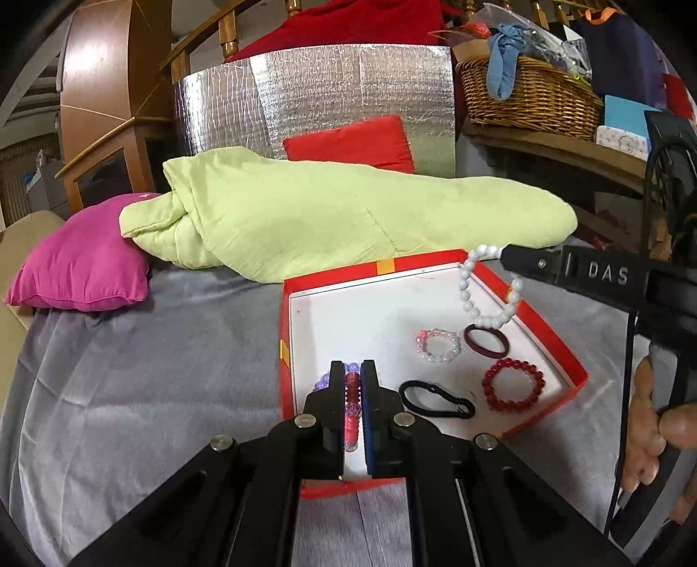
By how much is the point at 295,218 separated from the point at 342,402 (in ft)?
1.044

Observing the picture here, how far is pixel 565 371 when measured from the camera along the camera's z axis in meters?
0.195

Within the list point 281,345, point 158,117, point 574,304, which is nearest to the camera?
point 281,345

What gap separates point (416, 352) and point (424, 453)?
7.98 inches

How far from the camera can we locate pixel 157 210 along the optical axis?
0.352 meters

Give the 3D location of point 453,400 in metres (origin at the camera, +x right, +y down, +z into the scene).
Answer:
(0.089, 0.086, 0.202)

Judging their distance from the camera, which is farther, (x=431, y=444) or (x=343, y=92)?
(x=343, y=92)

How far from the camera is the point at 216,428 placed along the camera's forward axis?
211 millimetres

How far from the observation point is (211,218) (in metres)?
0.342

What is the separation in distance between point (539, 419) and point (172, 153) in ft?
3.859

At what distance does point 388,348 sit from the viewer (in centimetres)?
27.0

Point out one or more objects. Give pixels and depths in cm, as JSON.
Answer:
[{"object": "crinkled silver foil panel", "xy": [314, 105], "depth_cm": 74.3}]

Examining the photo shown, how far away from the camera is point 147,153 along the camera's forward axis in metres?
0.585

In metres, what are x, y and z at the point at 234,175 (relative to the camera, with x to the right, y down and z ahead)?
(-0.190, -0.206, 0.384)

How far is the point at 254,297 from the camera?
0.384 meters

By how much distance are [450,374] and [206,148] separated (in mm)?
1016

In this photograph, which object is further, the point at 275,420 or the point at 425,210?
the point at 425,210

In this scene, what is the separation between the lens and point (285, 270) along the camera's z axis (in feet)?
1.301
